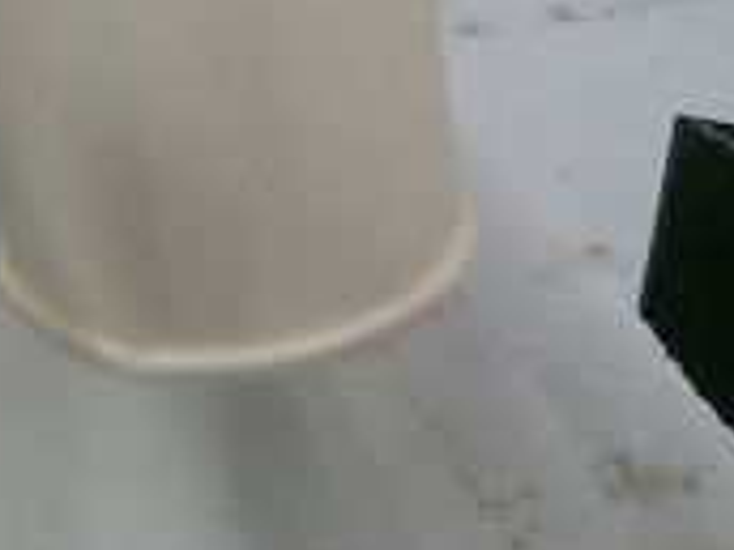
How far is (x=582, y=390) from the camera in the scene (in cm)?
23.6

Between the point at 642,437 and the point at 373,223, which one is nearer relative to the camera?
the point at 373,223

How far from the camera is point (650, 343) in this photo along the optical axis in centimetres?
24.8

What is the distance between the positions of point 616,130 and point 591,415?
12.5 centimetres

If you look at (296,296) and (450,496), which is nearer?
(296,296)

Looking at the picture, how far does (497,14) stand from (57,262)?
306 millimetres

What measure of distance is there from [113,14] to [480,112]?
247 millimetres

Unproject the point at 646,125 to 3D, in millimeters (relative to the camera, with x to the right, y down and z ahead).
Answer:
(90, -50, 321)

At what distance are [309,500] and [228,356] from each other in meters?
0.109

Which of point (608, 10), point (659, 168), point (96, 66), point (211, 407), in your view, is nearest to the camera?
point (96, 66)

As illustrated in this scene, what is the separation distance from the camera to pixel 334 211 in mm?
110

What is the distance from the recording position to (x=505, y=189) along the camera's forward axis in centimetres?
29.8

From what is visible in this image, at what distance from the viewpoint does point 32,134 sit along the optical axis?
0.349ft

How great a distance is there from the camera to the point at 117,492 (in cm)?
21.7

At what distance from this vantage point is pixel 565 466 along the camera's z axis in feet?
0.723

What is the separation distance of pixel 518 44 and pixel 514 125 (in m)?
0.058

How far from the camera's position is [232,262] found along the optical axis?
0.357 ft

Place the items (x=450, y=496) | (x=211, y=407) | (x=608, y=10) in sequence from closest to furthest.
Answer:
(x=450, y=496) → (x=211, y=407) → (x=608, y=10)

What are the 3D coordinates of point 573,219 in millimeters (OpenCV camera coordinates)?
(60, -17, 286)

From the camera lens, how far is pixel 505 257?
0.274 m

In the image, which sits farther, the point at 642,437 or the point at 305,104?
the point at 642,437

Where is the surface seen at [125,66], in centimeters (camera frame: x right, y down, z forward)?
(-2.6, -2.3, 9.8)

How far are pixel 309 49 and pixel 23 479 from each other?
0.161m
